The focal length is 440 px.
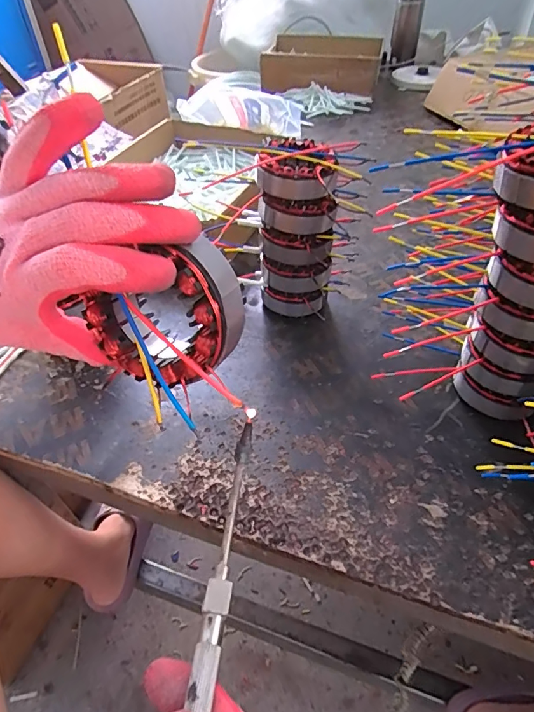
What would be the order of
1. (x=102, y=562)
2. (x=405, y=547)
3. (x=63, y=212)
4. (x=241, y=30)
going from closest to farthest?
(x=63, y=212) < (x=405, y=547) < (x=102, y=562) < (x=241, y=30)

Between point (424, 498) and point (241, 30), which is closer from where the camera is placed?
point (424, 498)

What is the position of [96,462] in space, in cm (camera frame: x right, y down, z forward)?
(-16.6, 10.4, 43.1)

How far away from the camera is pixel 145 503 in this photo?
40.8 centimetres

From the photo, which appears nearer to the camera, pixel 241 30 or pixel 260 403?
pixel 260 403

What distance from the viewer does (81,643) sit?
809 mm

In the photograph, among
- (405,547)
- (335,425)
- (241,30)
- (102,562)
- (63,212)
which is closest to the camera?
(63,212)

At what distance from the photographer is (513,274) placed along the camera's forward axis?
34.5 cm

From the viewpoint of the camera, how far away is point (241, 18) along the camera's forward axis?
1323 mm

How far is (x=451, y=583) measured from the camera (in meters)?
0.35

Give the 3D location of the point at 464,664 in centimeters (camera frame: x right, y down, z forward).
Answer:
(34.2, 53.5, 76.3)

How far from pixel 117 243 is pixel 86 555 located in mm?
581

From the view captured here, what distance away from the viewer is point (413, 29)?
118.0 cm

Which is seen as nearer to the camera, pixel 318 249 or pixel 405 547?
pixel 405 547

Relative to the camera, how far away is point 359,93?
1109mm

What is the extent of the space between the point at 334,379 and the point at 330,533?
0.18m

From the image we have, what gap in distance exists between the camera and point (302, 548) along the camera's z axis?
0.37 metres

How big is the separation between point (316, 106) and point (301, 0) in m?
0.51

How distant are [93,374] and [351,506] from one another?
0.32 meters

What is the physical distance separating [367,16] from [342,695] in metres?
1.84

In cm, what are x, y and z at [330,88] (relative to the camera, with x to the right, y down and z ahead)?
(15.7, -66.6, 109.5)

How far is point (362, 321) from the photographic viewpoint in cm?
56.8

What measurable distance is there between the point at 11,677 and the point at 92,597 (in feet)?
0.90
